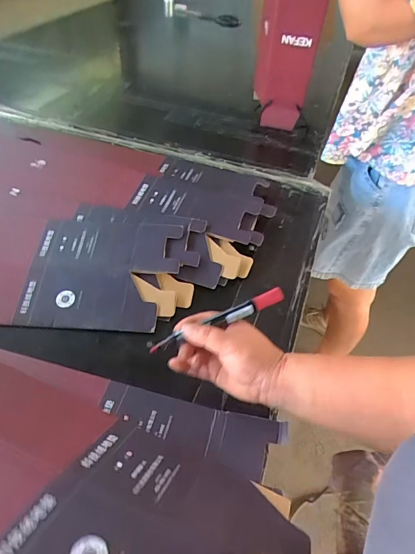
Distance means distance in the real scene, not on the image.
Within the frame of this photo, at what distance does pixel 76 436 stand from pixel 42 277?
10.65 inches

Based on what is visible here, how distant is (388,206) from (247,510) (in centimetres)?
72.2

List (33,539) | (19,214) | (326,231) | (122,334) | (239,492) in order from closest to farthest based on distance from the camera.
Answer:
1. (33,539)
2. (239,492)
3. (122,334)
4. (19,214)
5. (326,231)

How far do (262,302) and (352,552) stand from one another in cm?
58.6

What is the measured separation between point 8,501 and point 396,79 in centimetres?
84.7

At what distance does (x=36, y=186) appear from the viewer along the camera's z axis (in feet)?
2.325

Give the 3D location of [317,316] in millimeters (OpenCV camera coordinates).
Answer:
(452, 162, 1548)

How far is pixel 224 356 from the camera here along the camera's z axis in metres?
0.403

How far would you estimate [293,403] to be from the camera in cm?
39.1

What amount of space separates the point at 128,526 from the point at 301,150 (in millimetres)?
821

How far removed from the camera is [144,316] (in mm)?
543

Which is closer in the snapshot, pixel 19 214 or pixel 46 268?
pixel 46 268

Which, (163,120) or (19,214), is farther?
(163,120)

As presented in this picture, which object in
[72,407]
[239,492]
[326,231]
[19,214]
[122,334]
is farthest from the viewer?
[326,231]

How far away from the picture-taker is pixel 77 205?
0.673 m

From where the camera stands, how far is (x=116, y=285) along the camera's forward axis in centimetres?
57.3

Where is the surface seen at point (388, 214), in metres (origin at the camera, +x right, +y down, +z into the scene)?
(0.411, -0.142, 0.857)

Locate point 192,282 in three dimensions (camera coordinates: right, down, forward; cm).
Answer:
(-2.3, 0.8, 59.3)

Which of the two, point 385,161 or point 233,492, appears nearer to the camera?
point 233,492

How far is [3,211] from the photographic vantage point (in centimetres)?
67.5

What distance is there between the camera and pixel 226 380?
0.435 meters

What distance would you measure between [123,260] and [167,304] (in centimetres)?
10.7

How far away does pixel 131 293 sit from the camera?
56.5 centimetres
